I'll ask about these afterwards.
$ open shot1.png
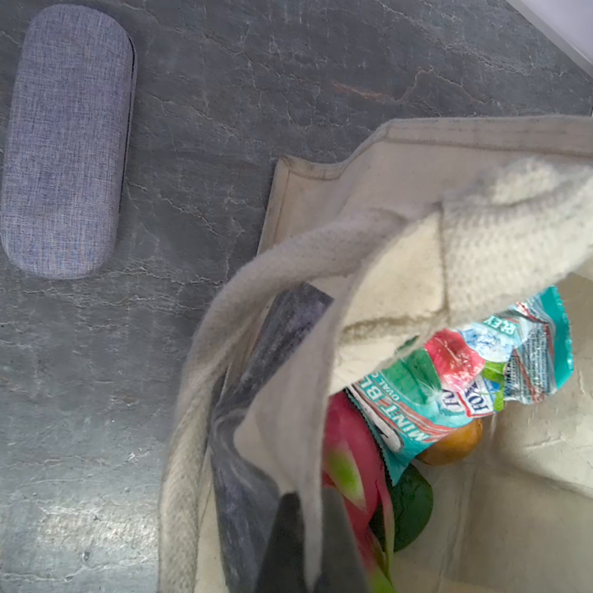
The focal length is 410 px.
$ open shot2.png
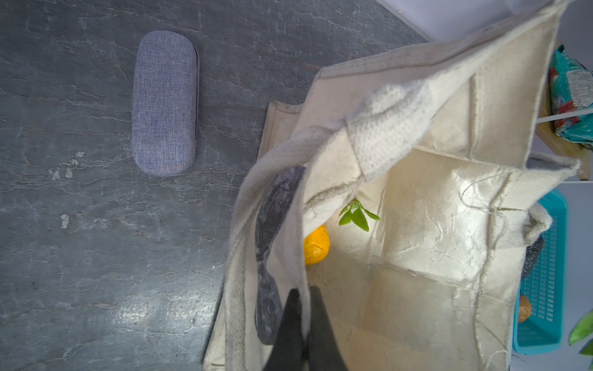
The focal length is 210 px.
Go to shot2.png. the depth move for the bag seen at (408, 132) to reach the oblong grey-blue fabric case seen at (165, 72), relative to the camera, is farther
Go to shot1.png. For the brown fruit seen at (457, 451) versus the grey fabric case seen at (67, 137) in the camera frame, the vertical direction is down.
